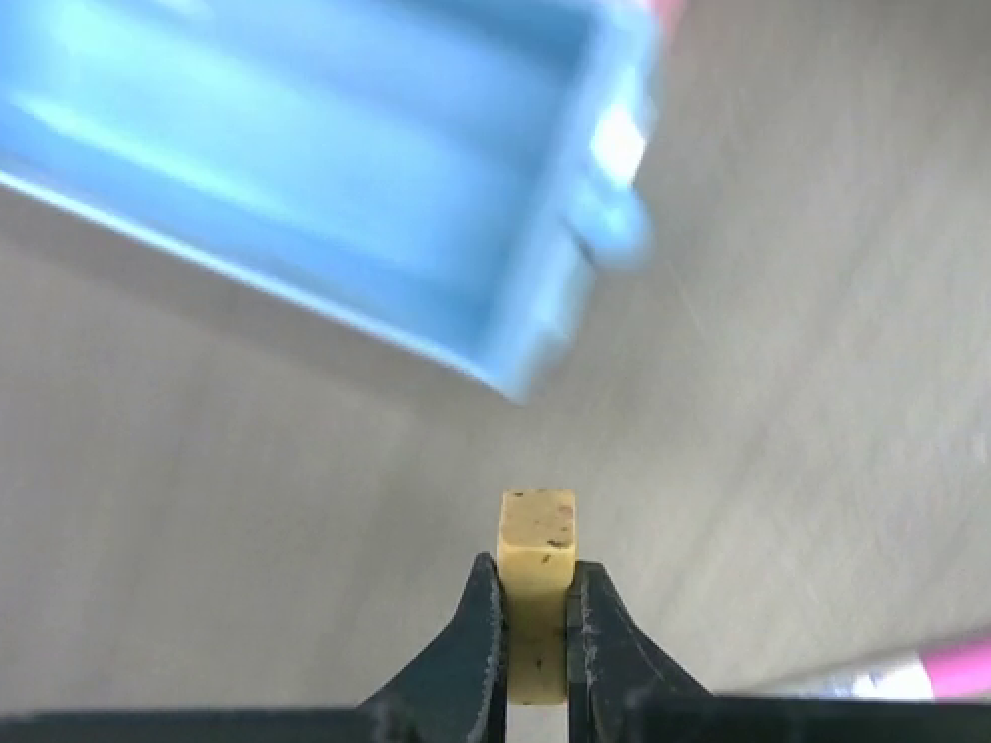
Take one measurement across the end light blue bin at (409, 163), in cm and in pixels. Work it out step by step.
Real size: about 12.7 cm
Opposite edges: (27, 194), (631, 194)
Size in the image = 631 - 27 = 604 px
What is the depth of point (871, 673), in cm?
24.2
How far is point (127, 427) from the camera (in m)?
0.25
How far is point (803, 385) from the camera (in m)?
0.22
